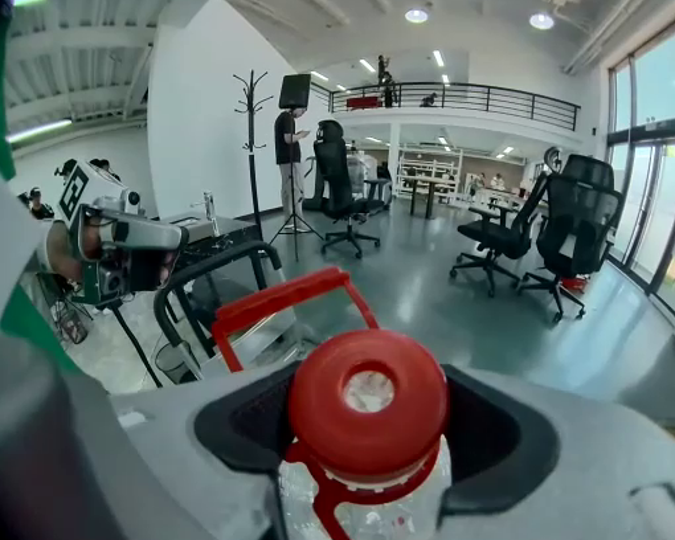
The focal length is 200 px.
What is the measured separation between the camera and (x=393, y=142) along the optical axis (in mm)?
5125

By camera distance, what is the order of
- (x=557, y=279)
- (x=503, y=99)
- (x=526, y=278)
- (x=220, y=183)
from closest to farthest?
1. (x=557, y=279)
2. (x=526, y=278)
3. (x=220, y=183)
4. (x=503, y=99)

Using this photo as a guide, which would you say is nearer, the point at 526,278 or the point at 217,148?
the point at 526,278

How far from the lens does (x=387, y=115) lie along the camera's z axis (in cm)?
484.0

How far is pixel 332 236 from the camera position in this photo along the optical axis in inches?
88.12

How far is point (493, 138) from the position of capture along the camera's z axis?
12.664ft

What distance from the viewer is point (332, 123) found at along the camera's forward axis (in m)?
1.42

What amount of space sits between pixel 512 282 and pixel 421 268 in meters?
0.88

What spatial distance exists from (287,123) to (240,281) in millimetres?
1866

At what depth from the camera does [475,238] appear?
52.93 inches

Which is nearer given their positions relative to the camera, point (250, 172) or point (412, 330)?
point (412, 330)

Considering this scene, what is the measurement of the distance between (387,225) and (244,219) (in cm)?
226.1

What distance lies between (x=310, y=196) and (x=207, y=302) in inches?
124.18

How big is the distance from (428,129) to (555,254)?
5.64 metres

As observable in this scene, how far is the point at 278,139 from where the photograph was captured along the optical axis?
86.36 inches

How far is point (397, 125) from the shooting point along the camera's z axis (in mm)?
4831

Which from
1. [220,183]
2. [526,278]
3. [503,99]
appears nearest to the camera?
[526,278]

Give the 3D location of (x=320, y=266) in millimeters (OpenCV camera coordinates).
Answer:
(-148, -29, 1784)

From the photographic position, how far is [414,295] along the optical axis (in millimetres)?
1352

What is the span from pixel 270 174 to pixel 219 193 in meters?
1.03

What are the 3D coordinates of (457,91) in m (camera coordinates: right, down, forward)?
(3.069, -4.967, 3.721)

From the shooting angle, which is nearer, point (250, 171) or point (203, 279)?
point (203, 279)

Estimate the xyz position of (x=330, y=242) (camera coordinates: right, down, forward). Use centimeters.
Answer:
(-7.7, -27.3, 202.1)
